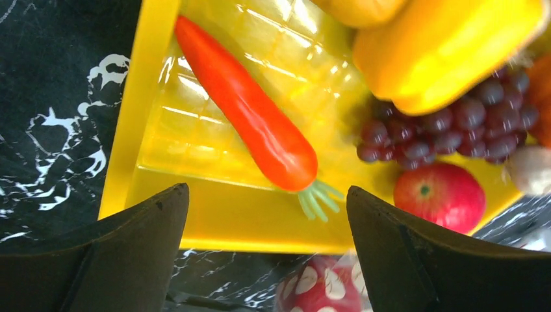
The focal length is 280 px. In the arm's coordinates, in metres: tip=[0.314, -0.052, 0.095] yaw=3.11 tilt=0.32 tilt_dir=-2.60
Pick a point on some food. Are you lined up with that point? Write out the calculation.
Food: at (438, 193)
Where the gripper would land: (248, 142)
Gap right in the image: about 0.163 m
Gap up in the image: about -0.072 m
Image right, in the arm's axes = (cos(yaw), sin(yaw)) = (cos(3.11), sin(3.11)) = (-1.000, 0.032)
Image up, in the arm's axes = (-sin(yaw), cos(yaw)) = (-0.032, -1.000)
Move = gap right * image right + gap up * image up = 0.163 * (-1.000, 0.032) + (-0.072) * (-0.032, -1.000) = (-0.161, 0.077) m
New position = tip + move = (0.314, -0.052) + (-0.161, 0.077) = (0.153, 0.025) m
Distance to move = sqrt((-0.161)^2 + 0.077^2) = 0.178 m
Lined up (within 0.02 m)? 0.178 >= 0.02, so no
